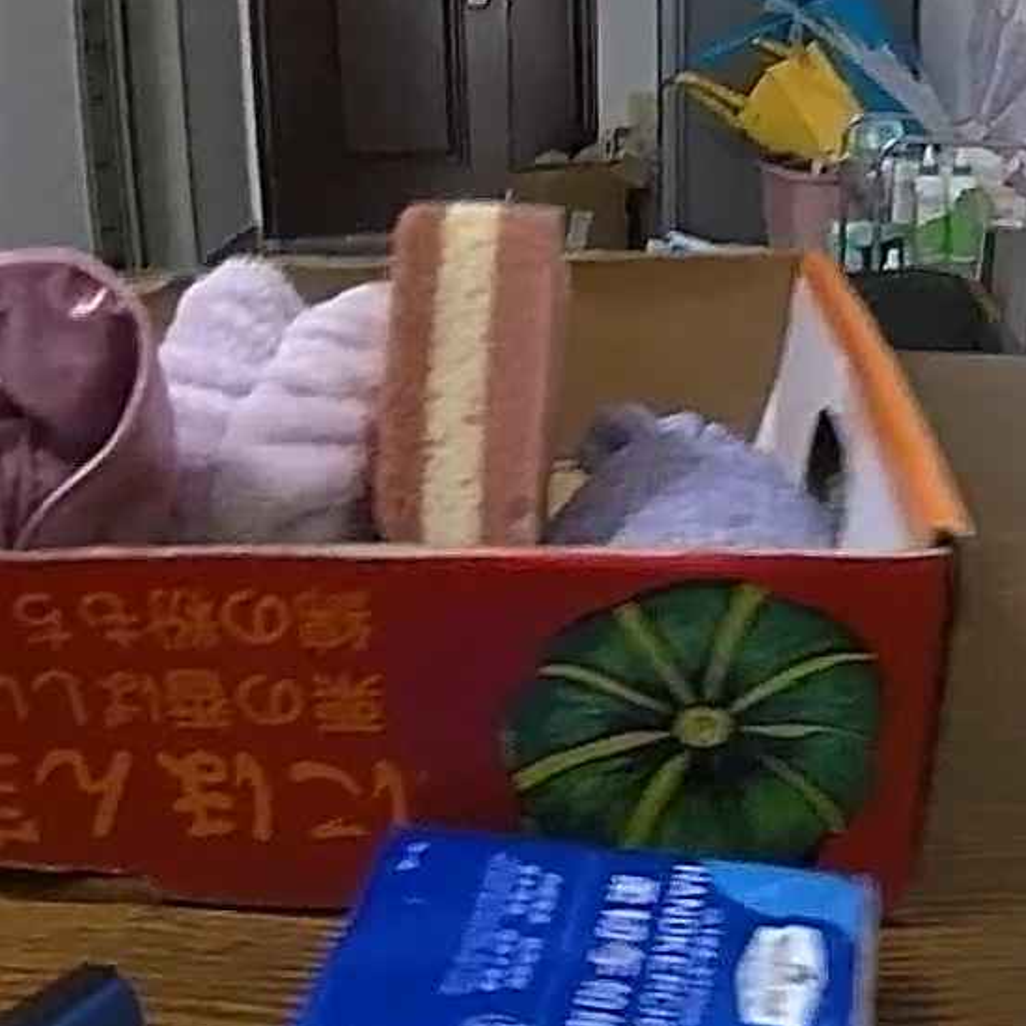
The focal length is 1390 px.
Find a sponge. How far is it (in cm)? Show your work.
Position in the image: (476, 271)
Endpoints: (387, 368), (556, 382)
Apparent span = √((556 − 387)² + (382 − 368)²) = 170 px
True span ≈ 3.3 cm
Distance from the camera = focal length × true span / apparent span = 1390 × 3.3 / 170 = 27.0 cm
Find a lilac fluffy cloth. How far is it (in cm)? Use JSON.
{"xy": [663, 474], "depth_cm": 29.1}
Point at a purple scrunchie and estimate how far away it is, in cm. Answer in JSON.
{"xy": [60, 457], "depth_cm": 24.9}
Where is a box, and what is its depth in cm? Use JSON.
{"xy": [538, 1021], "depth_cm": 17.4}
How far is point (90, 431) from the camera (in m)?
0.243
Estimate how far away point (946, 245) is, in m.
1.789
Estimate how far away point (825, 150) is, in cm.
233.6
